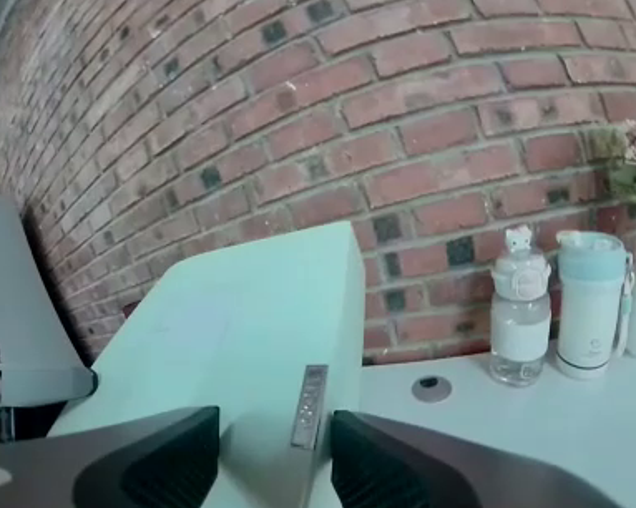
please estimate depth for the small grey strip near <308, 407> 3.5 inches
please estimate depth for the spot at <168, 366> 4.4 inches
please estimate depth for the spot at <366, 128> 13.7 inches
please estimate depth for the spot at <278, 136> 14.8 inches
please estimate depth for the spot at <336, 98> 13.6 inches
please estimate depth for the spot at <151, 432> 2.1 inches
